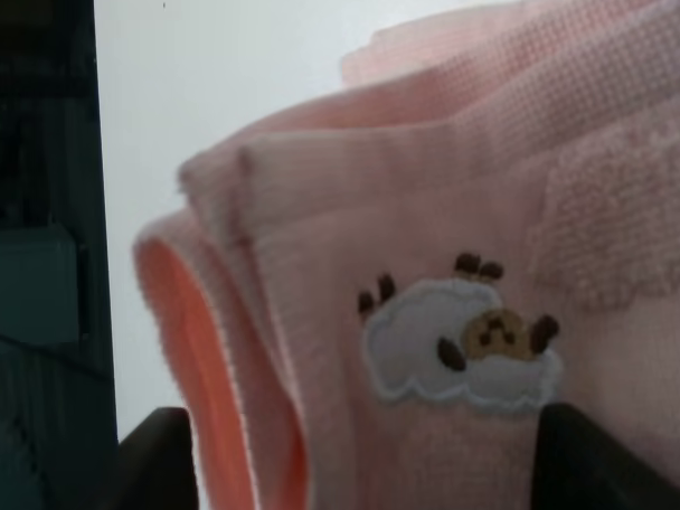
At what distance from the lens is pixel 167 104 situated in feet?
1.056

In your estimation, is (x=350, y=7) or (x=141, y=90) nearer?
(x=350, y=7)

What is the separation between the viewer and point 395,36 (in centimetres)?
18.4

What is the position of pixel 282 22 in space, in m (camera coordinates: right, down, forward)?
(-0.019, -0.078, 0.230)

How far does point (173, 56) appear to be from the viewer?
307 millimetres

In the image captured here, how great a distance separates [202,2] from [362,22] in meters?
0.107

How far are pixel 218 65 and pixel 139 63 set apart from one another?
0.289 ft

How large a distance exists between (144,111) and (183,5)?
7.1cm

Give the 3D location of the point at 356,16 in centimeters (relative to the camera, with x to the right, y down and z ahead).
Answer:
(0.5, -6.9, 19.7)

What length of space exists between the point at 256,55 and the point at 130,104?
0.138 metres

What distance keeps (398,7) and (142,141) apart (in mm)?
208

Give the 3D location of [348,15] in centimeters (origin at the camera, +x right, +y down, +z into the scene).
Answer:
(0.2, -7.0, 20.0)

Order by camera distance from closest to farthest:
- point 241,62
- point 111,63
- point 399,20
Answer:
1. point 399,20
2. point 241,62
3. point 111,63

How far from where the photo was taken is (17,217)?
216.1 cm

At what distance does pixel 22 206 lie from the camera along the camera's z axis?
2.159 m

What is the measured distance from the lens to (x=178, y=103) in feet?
1.020

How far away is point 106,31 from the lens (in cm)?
37.3

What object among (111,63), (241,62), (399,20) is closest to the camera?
(399,20)

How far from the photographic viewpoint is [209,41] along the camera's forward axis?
276 millimetres

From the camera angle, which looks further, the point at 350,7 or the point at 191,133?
the point at 191,133

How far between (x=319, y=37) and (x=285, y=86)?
0.026 meters

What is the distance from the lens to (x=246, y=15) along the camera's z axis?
0.249 metres

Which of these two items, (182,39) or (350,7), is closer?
(350,7)
